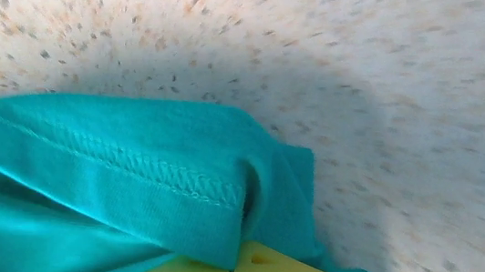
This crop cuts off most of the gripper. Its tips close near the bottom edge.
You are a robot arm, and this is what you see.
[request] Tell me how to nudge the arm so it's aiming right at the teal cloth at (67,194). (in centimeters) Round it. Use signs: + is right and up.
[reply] -5, 1
